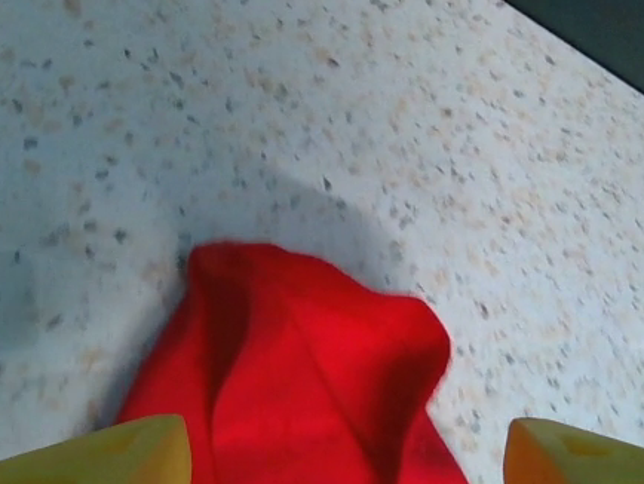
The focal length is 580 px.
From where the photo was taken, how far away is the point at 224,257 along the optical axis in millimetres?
128

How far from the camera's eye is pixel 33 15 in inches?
4.55

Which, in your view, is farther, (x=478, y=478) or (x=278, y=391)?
(x=478, y=478)

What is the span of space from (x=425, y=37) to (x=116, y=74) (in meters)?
0.092

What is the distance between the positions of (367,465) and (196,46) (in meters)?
0.109

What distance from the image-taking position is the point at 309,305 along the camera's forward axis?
134mm

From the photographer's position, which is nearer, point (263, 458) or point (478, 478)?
point (263, 458)

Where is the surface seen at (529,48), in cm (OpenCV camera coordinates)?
(7.2, -6.7, 19.7)

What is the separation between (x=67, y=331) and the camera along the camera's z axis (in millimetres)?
115

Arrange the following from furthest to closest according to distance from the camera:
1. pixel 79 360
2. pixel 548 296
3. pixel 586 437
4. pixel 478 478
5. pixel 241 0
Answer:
1. pixel 548 296
2. pixel 478 478
3. pixel 241 0
4. pixel 79 360
5. pixel 586 437

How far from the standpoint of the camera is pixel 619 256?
0.708 feet

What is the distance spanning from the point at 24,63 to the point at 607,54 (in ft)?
0.644

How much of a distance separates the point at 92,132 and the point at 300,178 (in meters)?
0.049

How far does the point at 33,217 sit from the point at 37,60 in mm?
32

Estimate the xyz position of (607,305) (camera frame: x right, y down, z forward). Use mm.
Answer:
(105, 23, 209)

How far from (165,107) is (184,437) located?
0.233 ft

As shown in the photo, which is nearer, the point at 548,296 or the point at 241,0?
the point at 241,0

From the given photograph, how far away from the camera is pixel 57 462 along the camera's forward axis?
7.5 centimetres

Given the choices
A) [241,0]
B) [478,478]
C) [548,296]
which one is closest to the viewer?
[241,0]

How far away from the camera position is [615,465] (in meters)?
0.072

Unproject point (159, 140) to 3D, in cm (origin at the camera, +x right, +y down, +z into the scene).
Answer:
(-3.6, -2.2, 12.7)

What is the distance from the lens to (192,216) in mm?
130

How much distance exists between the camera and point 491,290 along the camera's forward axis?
0.178 m
